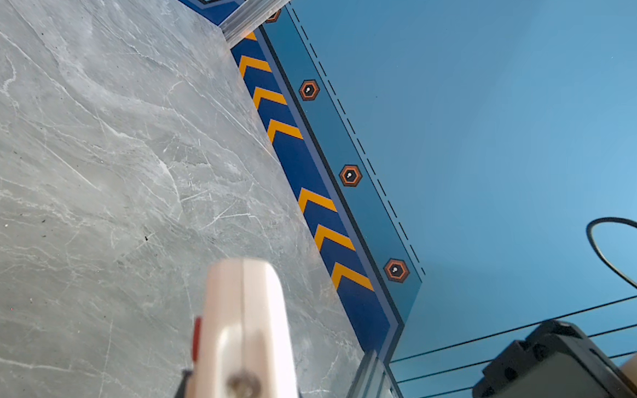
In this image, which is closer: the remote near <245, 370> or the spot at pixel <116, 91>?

The remote near <245, 370>.

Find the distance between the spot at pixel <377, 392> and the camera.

716 mm.

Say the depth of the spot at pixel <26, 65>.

280 mm.

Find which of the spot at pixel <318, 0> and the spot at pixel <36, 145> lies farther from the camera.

The spot at pixel <318, 0>.

